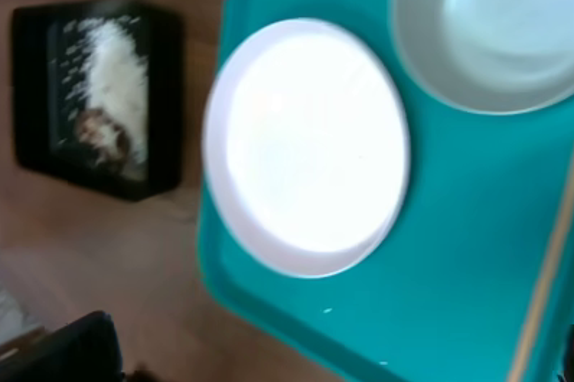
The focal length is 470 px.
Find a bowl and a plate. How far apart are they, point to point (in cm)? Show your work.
Bowl: at (522, 3), depth ~ 25.9 cm
Plate: at (305, 147), depth ~ 36.0 cm
Offset across the image ~ 15.0 cm
Depth offset = 36.0 - 25.9 = 10.1 cm
Total distance = sqrt(offset across the image**2 + depth offset**2) = sqrt(15.0**2 + 10.1**2) = 18.1 cm
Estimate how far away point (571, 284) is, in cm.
25.9
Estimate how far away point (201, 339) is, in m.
0.455
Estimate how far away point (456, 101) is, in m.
0.248
